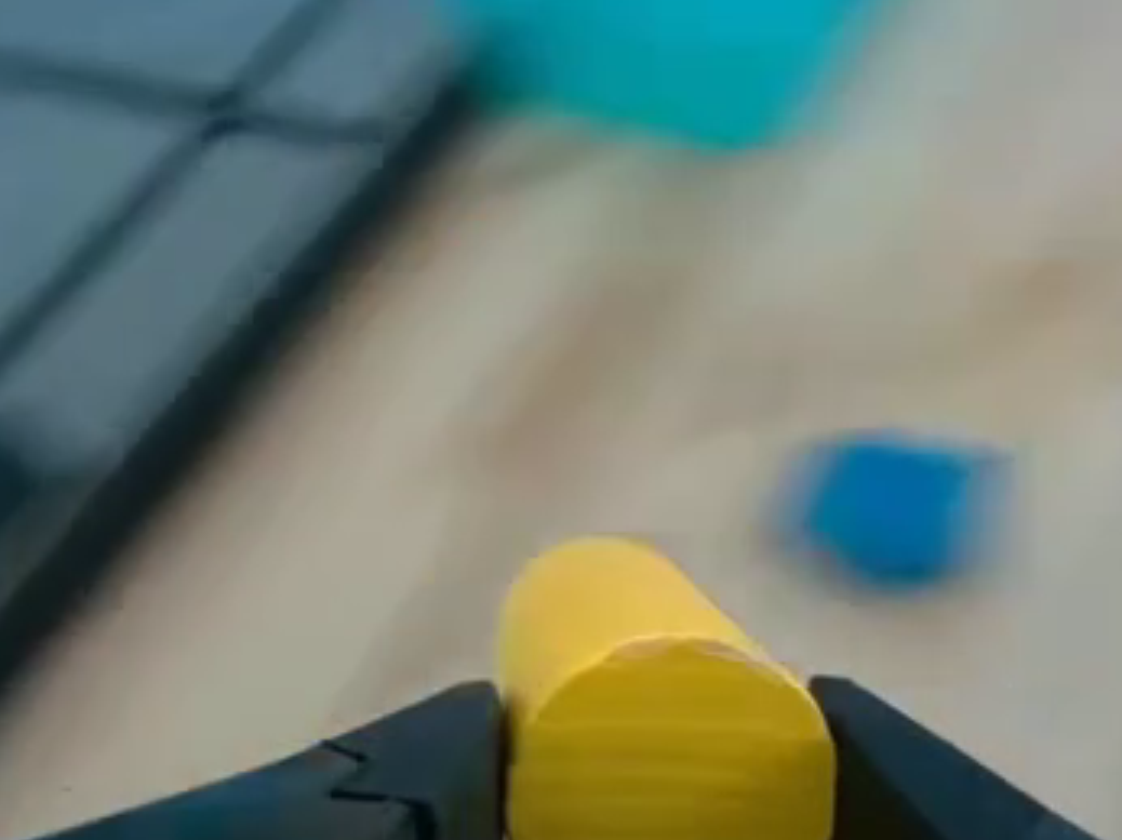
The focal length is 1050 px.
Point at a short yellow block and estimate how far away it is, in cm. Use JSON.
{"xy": [653, 750], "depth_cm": 8.8}
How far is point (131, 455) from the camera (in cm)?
31.7
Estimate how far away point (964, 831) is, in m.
0.072
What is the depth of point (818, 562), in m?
0.265
